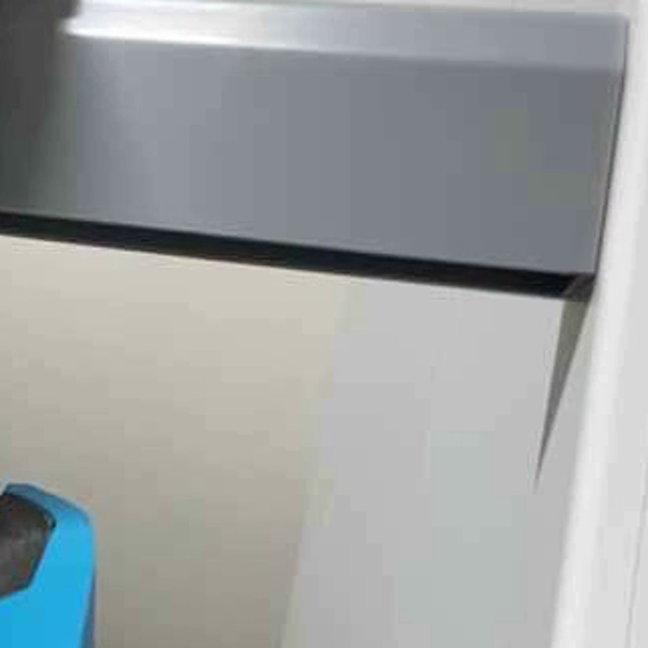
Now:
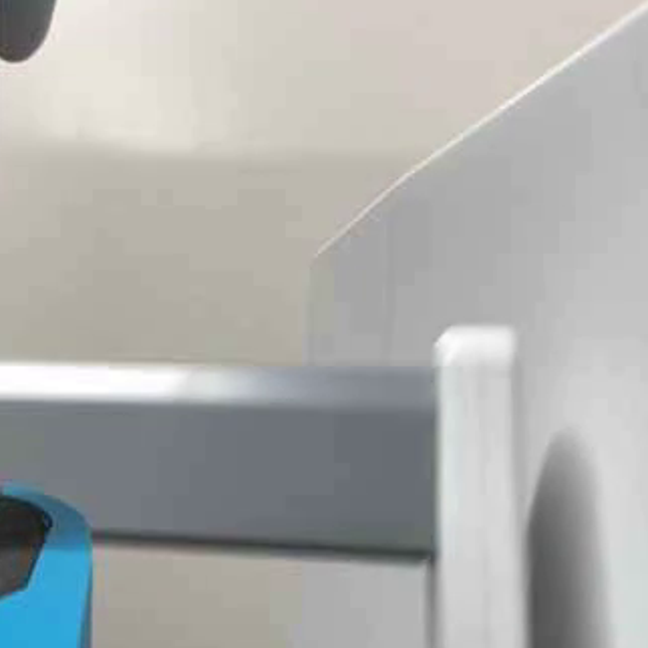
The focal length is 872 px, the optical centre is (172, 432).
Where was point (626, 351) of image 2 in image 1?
out of view
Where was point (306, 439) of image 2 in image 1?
[427, 111]
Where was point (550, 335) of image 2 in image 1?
out of view
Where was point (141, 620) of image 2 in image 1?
[159, 411]
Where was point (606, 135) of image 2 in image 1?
out of view
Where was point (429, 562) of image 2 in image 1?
[579, 291]
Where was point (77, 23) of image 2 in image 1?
out of view
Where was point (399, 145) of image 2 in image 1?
out of view
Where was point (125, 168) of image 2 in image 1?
out of view
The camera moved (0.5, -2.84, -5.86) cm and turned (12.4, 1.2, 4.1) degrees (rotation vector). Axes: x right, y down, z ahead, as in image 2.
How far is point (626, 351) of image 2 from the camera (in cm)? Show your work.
Same point in image 1: out of view, so can't triangulate
Depth by eye ≈ 22.3 cm
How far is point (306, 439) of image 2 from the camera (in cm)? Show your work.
Same point in image 1: (427, 111)
Lens distortion: small
With the camera's turn undone = (427, 111) rotated by (-12.4, -1.2, -4.1) degrees = (378, 298)
Parallax in y = 298 − 439 = -141 px
Pixels from centre = 298 − 432 = -134 px
Depth = (focal length × move down − pixels from centre × move ahead) ÷ parallax = (872 × (-2.84) − (-134) × (-5.86)) ÷ (-141) = (-2476.48 − 785.24) ÷ (-141) = -3261.72 ÷ (-141) = 23.1 cm
